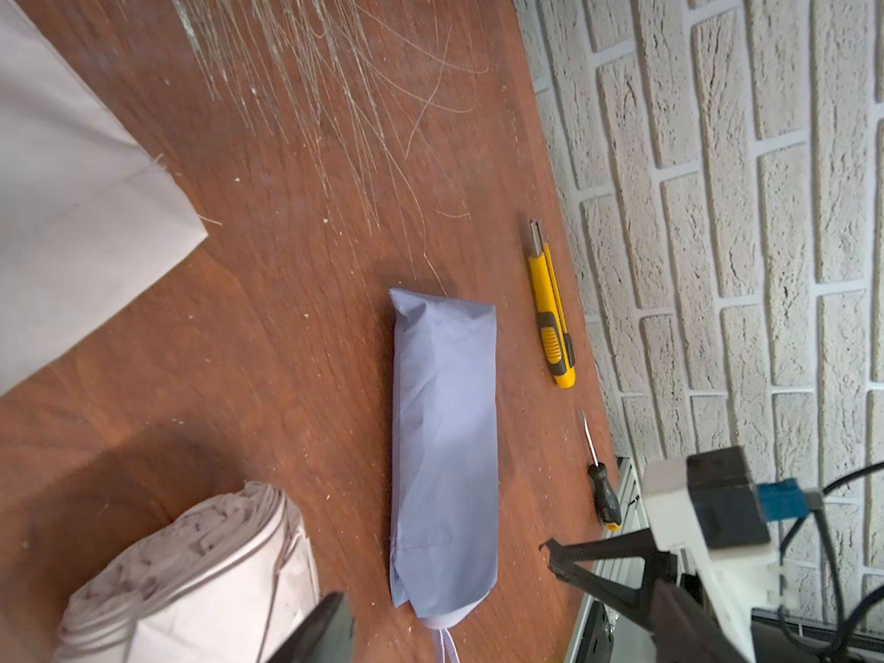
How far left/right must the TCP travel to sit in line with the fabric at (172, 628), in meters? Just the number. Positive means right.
-0.091

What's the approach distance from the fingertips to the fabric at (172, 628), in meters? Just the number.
0.012

